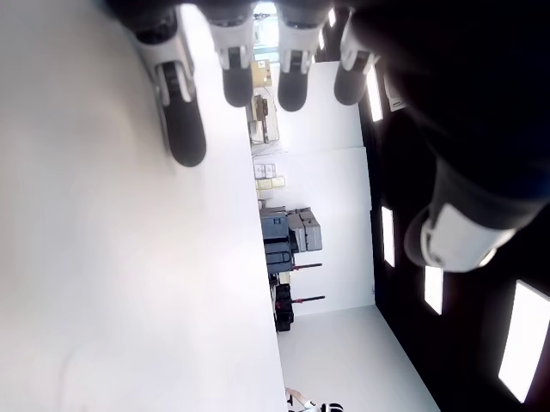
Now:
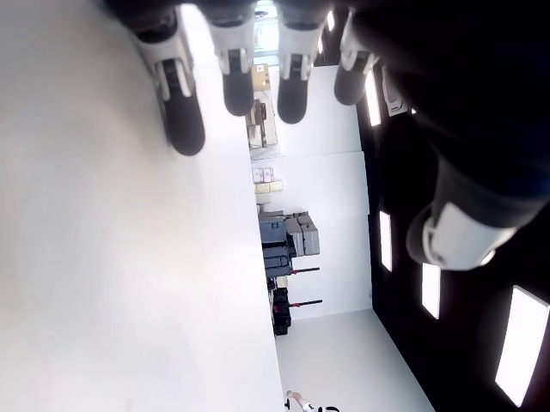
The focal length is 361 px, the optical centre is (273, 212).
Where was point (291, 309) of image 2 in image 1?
[294, 305]
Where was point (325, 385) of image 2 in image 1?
[327, 382]
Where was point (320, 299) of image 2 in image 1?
[323, 295]
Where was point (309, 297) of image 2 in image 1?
[312, 293]
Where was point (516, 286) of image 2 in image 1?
[520, 280]
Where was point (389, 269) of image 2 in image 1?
[392, 265]
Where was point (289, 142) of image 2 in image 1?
[291, 137]
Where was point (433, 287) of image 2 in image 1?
[436, 283]
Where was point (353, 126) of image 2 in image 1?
[355, 121]
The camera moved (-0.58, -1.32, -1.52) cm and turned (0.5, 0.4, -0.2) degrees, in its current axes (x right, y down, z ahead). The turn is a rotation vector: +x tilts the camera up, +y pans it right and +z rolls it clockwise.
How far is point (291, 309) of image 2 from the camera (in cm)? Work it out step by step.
Match in image 1: (294, 305)
Lens distortion: small
Corrected for the turn = (294, 305) rotated by (-0.5, -0.4, 0.2) degrees = (291, 308)
Shift in y = 308 − 309 = -1 px, too small to triangulate
Depth by eye ≈ 496.0 cm
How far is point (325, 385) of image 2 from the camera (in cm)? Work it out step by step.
Match in image 1: (327, 382)
Lens distortion: too large to triangulate
Depth by eye ≈ 347.2 cm
